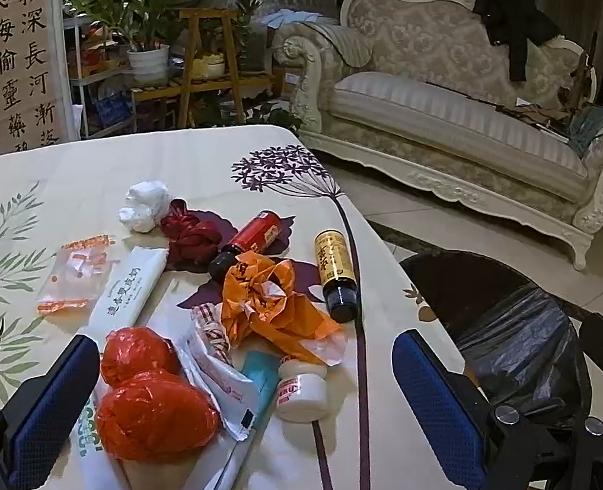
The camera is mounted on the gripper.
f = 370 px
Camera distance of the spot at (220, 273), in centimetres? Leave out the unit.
24

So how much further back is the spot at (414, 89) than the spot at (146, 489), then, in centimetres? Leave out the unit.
138

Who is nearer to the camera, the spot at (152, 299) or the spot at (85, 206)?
spot at (152, 299)

